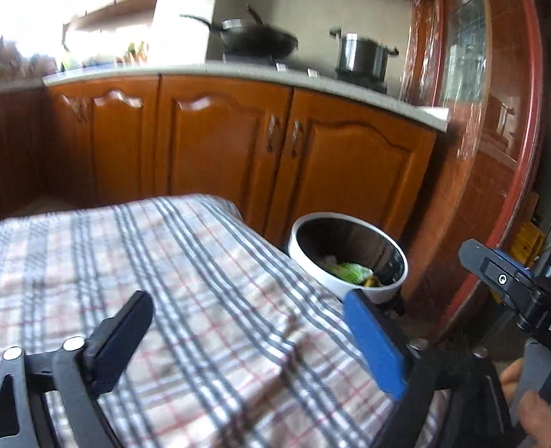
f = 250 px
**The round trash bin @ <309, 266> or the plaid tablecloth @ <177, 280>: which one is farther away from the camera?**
round trash bin

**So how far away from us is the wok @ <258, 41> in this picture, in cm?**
73.2

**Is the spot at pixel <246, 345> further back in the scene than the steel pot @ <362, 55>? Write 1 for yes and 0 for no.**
0

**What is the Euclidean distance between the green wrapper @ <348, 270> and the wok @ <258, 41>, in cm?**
81.2

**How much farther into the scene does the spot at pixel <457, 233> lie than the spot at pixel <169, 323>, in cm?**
35.1

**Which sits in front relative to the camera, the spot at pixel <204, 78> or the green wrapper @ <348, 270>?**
green wrapper @ <348, 270>

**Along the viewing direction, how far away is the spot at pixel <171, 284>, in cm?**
27.2

